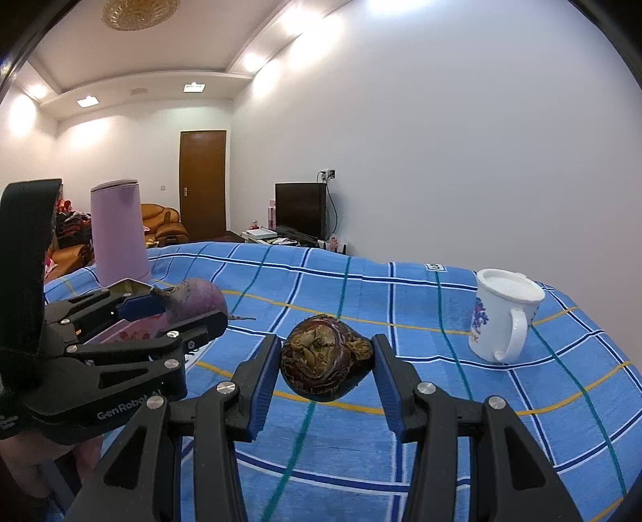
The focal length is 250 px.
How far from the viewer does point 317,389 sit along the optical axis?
9.9 cm

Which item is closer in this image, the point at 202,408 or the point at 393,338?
the point at 202,408

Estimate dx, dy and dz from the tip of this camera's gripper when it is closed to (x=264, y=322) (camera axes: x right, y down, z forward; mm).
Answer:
(-81, 26, 196)

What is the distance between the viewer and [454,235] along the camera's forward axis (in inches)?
45.98

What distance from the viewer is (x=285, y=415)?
186mm

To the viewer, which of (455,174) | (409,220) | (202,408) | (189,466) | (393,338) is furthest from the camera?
(409,220)

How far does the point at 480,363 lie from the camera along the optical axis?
24.2 centimetres

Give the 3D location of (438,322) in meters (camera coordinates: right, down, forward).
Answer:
(0.171, 0.068, 0.335)

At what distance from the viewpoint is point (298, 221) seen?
2105 millimetres

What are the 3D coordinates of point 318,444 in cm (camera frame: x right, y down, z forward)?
(-0.4, 13.0, 16.0)

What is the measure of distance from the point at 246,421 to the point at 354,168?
1796 mm

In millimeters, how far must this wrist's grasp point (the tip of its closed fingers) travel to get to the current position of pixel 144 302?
139

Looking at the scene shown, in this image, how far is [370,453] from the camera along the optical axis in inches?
5.83

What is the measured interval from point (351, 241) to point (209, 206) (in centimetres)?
337.5

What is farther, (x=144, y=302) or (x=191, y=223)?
(x=191, y=223)

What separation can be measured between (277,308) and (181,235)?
3544mm

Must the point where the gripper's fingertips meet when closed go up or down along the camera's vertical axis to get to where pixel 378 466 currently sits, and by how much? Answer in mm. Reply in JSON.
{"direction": "down", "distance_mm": 101}

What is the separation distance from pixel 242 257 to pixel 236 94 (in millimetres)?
4612

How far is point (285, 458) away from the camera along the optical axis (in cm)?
14.5

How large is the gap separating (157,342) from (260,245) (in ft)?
1.265

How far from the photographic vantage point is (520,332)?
191 mm

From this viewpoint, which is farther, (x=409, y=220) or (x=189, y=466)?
(x=409, y=220)

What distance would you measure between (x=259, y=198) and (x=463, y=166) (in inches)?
101.39

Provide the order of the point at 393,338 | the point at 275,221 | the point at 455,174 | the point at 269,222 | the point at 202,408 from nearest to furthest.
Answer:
the point at 202,408
the point at 393,338
the point at 455,174
the point at 275,221
the point at 269,222

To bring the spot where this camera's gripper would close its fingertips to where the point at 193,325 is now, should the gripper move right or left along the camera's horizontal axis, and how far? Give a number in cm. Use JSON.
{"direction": "left", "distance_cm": 8.0}

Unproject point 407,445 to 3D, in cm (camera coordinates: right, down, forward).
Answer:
(6.5, 13.1, 15.0)

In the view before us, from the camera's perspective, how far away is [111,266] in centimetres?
36.7
